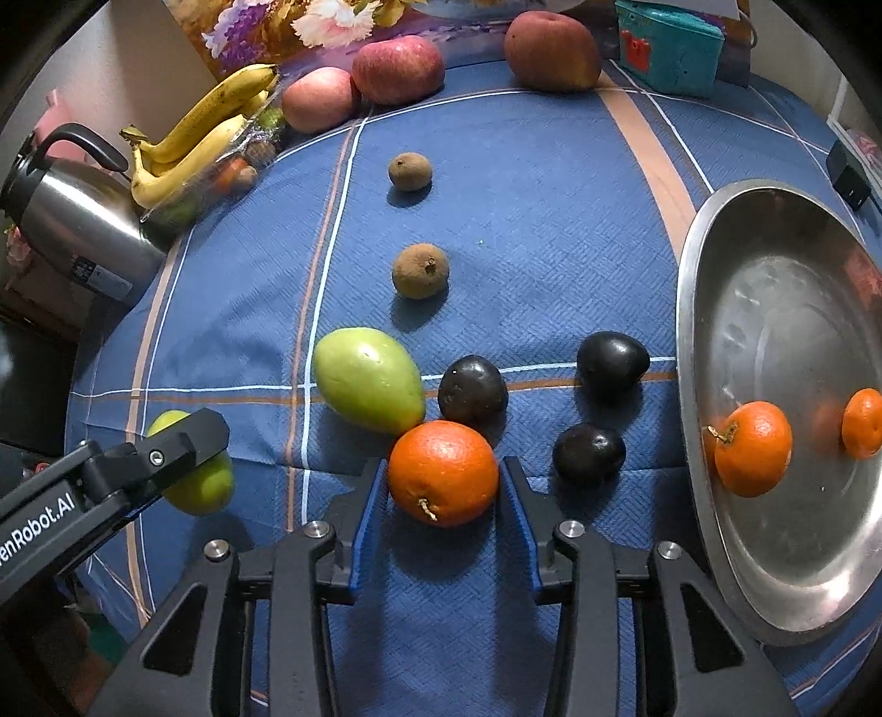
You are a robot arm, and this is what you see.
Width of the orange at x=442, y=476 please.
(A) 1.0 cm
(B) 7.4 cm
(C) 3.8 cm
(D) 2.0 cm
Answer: C
